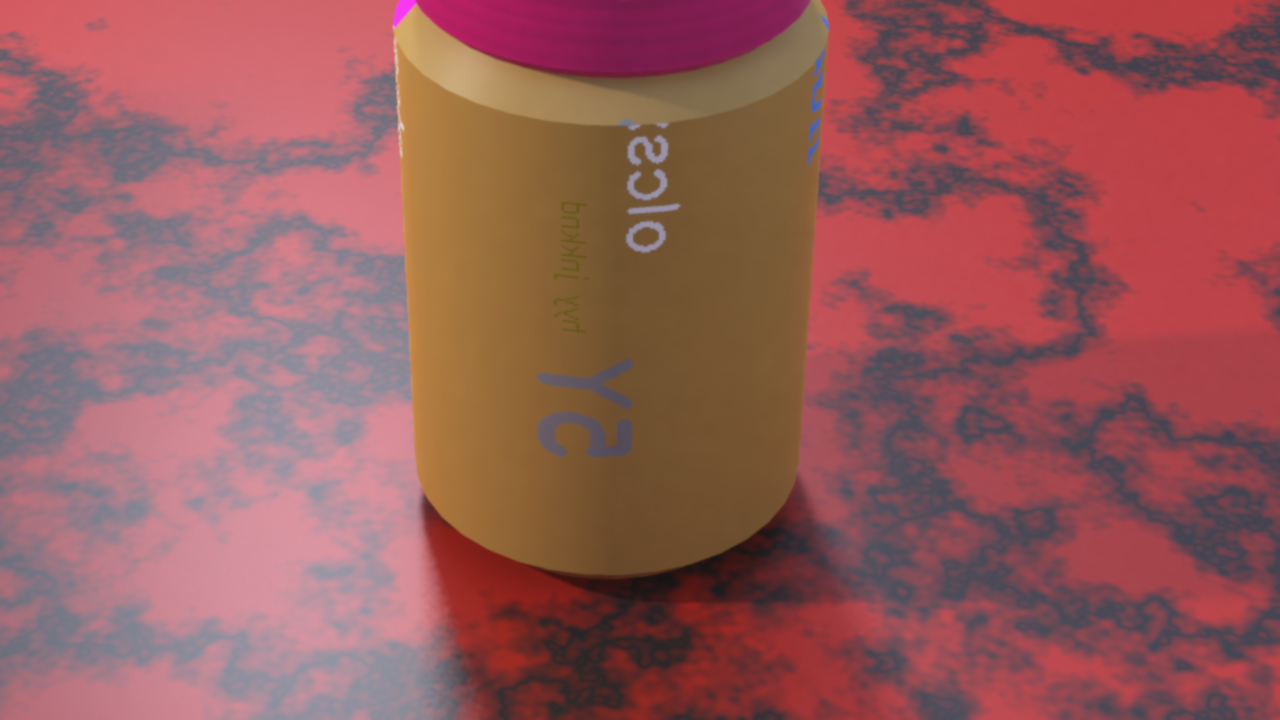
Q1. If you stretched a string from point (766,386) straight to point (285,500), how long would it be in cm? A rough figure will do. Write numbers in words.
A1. Nine centimetres.

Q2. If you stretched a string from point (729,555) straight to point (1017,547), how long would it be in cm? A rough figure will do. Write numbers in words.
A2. Five centimetres.

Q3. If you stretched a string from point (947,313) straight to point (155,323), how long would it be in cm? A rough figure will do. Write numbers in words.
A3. Fifteen centimetres.

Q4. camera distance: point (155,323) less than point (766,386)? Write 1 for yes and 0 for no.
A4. 0

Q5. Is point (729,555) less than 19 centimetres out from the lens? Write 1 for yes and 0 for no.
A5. 0

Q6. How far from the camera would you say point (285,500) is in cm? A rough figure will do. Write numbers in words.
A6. Forty centimetres.

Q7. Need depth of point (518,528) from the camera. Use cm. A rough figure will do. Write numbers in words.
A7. Thirty-seven centimetres.

